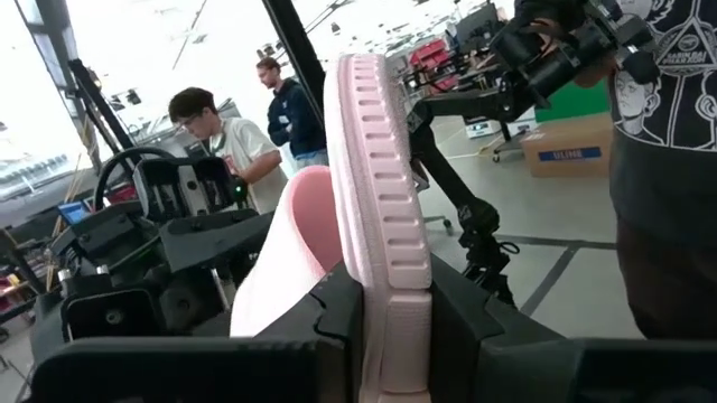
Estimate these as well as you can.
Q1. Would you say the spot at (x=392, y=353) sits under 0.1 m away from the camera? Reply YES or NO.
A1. YES

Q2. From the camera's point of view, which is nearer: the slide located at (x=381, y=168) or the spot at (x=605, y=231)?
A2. the slide located at (x=381, y=168)

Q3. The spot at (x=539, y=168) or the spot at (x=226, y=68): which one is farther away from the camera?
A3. the spot at (x=226, y=68)

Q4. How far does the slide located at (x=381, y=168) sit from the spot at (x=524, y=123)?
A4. 4.62 m

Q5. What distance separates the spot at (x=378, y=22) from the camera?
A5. 4.65 m

